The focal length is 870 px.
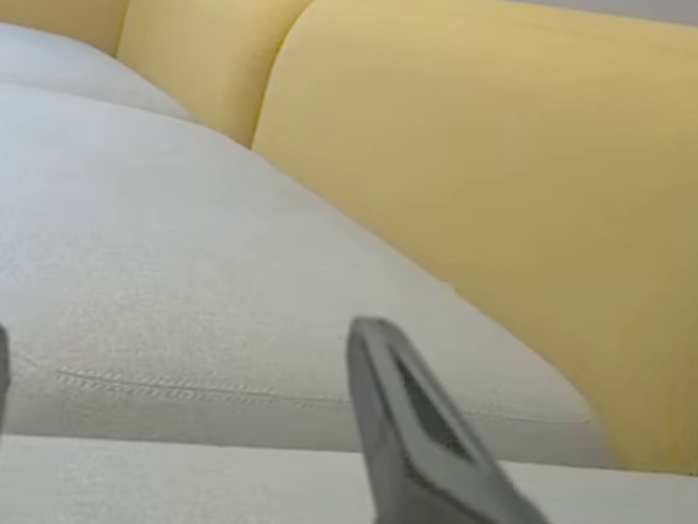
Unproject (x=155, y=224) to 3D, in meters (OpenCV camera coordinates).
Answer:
(-0.180, -0.035, 0.795)

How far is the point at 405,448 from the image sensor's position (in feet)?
0.28

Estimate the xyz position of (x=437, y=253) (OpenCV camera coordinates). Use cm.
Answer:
(10.4, -1.0, 111.5)

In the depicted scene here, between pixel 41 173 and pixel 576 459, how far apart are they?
583 millimetres

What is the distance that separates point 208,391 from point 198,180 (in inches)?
19.61

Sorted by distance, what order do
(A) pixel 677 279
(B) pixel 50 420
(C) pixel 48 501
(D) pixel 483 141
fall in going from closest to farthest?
(C) pixel 48 501
(B) pixel 50 420
(A) pixel 677 279
(D) pixel 483 141

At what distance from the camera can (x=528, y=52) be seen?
3.517 feet

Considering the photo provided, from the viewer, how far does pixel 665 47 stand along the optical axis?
3.069 feet

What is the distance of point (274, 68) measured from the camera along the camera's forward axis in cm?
165.6

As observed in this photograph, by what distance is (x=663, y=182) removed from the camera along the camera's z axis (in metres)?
0.85

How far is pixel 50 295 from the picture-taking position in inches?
24.03

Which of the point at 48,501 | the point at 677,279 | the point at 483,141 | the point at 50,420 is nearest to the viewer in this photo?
the point at 48,501

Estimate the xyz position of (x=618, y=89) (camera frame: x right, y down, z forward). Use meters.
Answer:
(0.262, -0.171, 0.934)

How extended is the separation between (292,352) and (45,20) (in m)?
2.26

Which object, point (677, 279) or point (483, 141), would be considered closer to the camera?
point (677, 279)

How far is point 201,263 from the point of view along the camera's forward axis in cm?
73.5

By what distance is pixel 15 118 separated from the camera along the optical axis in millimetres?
1132

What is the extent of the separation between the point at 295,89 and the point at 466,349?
35.47 inches

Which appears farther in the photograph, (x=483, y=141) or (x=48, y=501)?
(x=483, y=141)

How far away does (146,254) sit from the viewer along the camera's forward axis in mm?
715

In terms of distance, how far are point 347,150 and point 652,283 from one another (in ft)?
2.05

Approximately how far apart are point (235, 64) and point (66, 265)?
117.8 cm

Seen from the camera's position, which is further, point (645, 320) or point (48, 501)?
point (645, 320)
